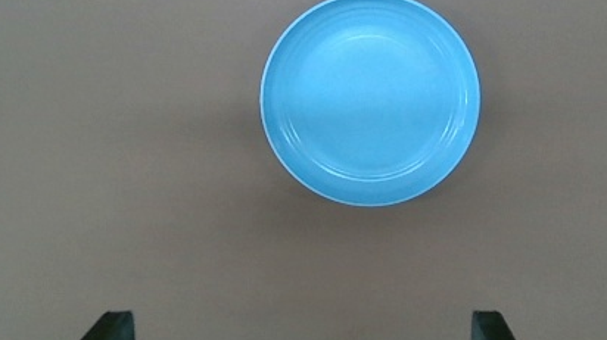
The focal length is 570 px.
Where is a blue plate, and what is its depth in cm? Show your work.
Location: (370, 86)
Opposite edges: (261, 98), (479, 98)
Size in the image = 479 - 261 = 218 px
Actual size ≈ 19.6 cm
Distance = focal length × actual size / size in the image = 570 × 19.6 / 218 = 51.2 cm
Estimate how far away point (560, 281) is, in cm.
57.1
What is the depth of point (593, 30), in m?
0.522
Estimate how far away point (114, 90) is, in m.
0.542
